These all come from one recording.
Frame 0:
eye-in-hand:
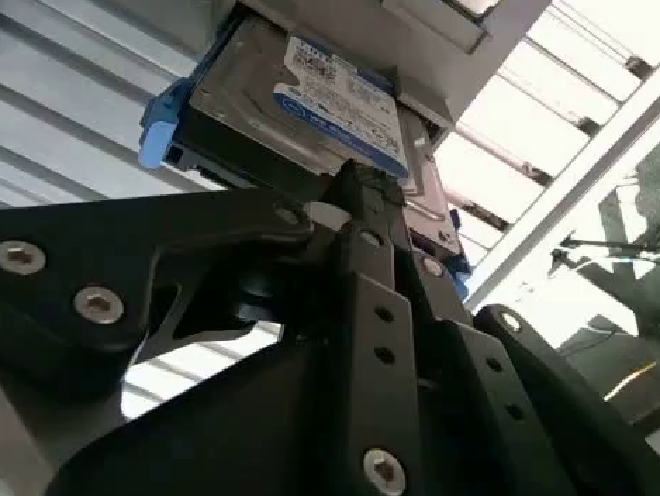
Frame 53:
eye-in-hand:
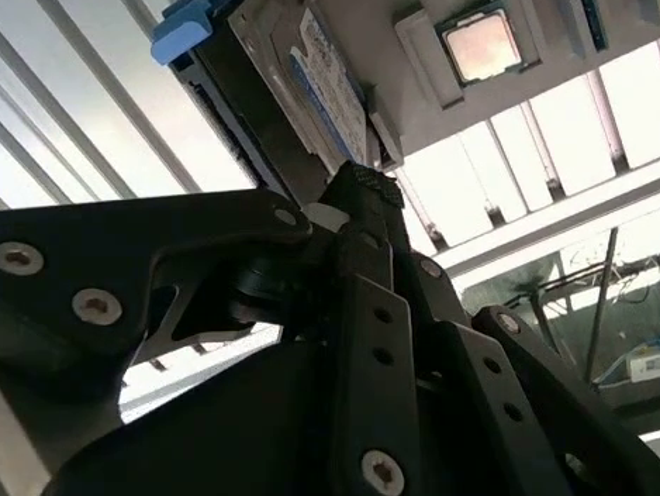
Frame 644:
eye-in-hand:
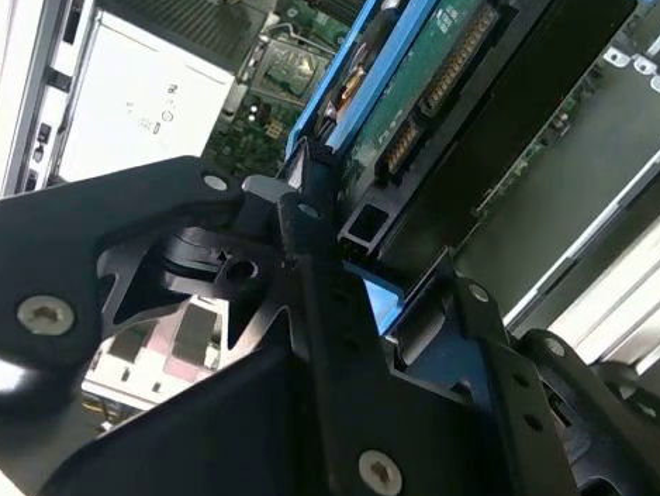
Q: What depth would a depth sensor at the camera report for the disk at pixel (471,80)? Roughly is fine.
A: Maybe 11 centimetres.
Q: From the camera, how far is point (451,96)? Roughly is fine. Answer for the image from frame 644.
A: Looks like 12 centimetres.
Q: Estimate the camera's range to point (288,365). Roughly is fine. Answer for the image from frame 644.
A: I'd say 8 centimetres.
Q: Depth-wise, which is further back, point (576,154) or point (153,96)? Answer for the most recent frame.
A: Point (576,154) is deeper.
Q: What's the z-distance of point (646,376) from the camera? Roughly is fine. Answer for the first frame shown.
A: I'd estimate 155 centimetres.
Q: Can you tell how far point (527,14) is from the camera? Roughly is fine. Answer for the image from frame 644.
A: About 11 centimetres.
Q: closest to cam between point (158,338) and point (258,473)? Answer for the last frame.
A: Should be point (258,473).
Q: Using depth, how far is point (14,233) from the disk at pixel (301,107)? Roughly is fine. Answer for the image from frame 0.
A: Looks like 14 centimetres.
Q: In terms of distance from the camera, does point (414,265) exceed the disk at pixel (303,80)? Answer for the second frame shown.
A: no
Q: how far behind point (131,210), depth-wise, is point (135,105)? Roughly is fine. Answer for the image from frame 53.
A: Estimated 23 centimetres.
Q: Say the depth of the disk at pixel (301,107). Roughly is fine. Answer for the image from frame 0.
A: 20 centimetres, roughly.
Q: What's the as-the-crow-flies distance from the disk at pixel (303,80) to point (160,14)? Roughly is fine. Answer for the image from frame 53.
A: roughly 15 centimetres
